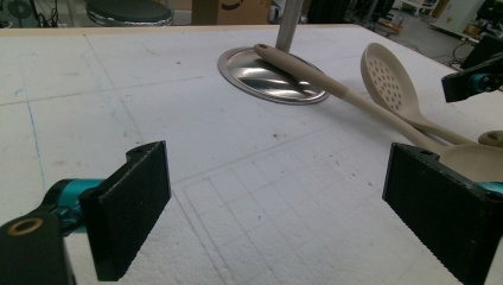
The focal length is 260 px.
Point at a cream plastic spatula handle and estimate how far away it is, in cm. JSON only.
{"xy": [277, 57], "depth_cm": 31.5}
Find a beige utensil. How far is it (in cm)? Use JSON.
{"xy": [473, 159], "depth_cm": 26.4}
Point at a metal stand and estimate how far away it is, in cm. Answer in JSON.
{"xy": [261, 80], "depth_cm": 30.0}
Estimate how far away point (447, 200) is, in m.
0.068
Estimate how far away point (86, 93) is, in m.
0.228
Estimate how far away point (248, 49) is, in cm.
36.1
